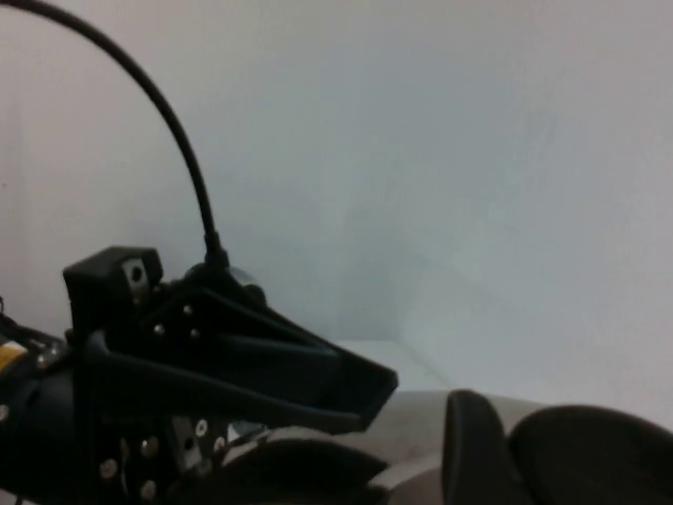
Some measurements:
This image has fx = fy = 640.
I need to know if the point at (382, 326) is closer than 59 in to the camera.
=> yes
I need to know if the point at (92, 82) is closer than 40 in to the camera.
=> yes
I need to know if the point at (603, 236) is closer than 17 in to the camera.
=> no
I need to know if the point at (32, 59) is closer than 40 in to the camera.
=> yes
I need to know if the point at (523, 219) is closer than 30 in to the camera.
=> yes
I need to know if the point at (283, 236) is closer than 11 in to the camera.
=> no
